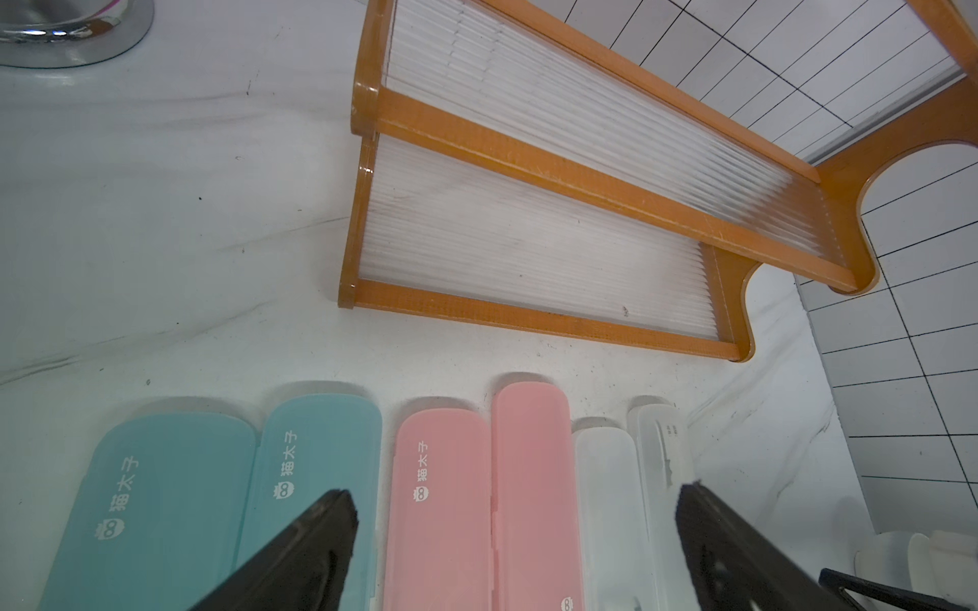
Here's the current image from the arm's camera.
The teal case at <321, 438>: how far in front of the fingers, along the direction the hand points? 4.2in
Does the teal case at <321, 438> appear on the left or right relative to the tool tip? Left
